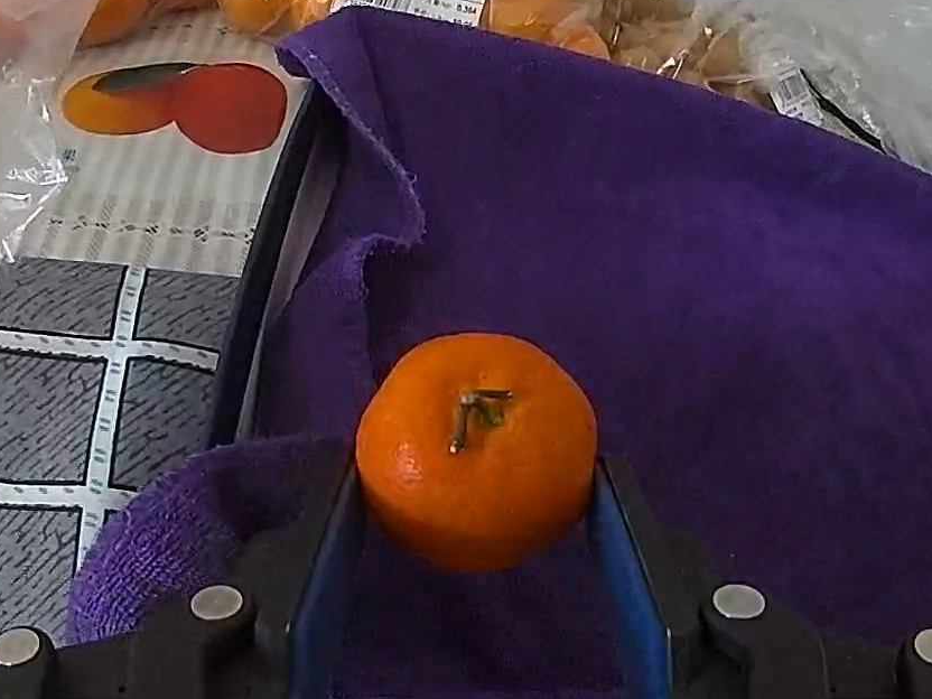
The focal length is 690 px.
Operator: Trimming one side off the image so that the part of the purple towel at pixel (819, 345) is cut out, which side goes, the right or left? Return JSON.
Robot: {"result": "right"}
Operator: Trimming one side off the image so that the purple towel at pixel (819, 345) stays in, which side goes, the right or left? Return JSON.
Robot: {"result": "left"}
